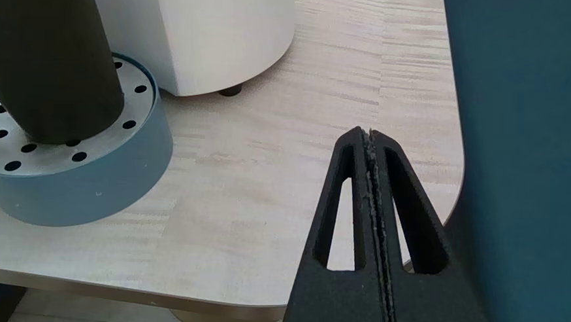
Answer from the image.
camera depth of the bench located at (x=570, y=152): 69 cm
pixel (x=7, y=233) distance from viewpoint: 27 cm
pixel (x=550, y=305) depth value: 51 cm
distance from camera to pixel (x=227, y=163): 31 cm
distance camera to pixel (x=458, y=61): 86 cm
